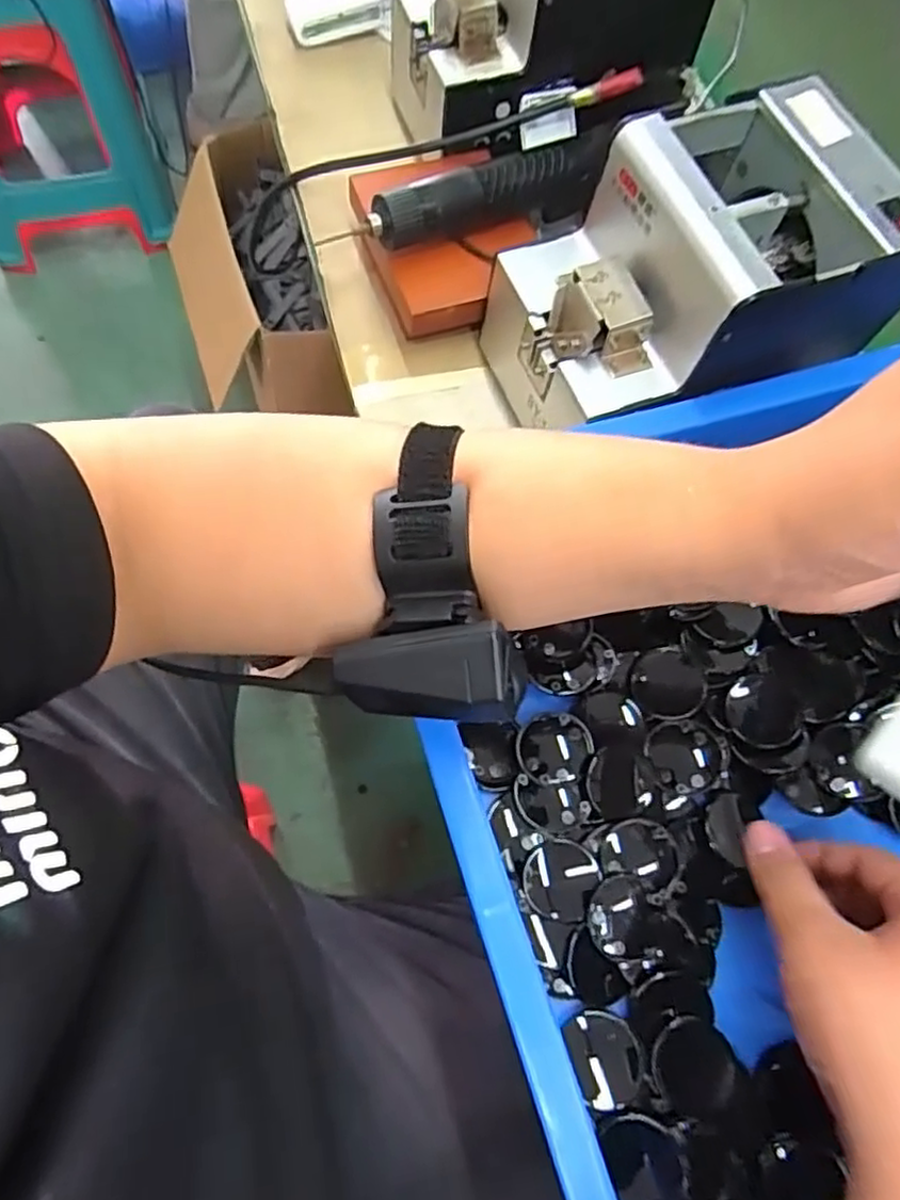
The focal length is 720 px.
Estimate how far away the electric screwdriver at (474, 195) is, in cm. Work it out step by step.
Edge pixels: (359, 233), (606, 161)
Actual span across the view ≈ 16.4 cm
Span in pixels = √((606 − 359)² + (233 − 161)²) = 257 px
Distance = focal length × actual span / span in pixels = 720 × 16.4 / 257 = 45.9 cm
